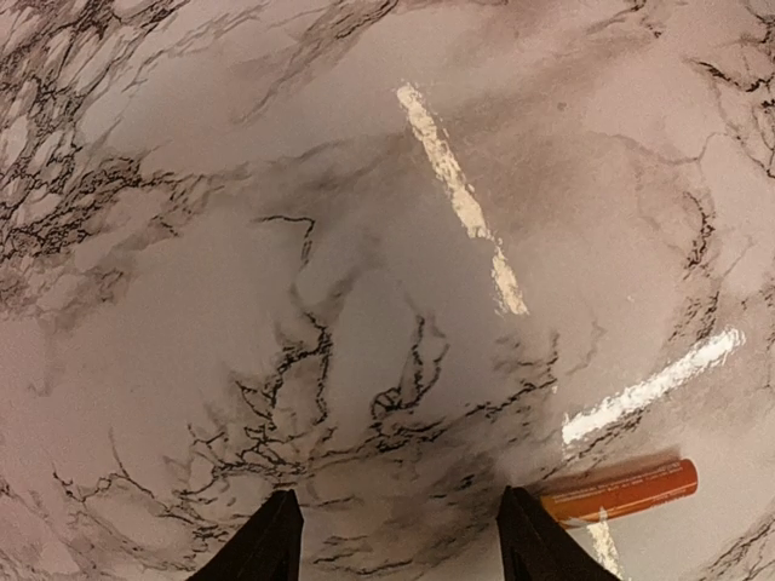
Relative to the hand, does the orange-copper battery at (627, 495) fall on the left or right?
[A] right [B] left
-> A
